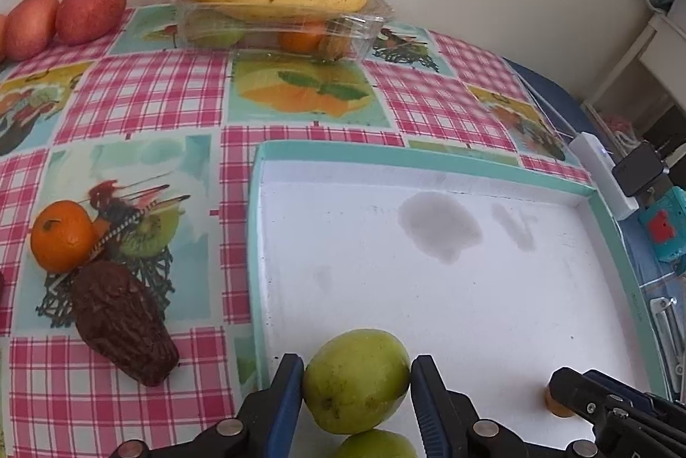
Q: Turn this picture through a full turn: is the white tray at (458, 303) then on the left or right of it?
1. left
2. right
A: 2
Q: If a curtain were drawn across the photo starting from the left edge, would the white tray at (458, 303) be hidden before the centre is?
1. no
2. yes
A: 1
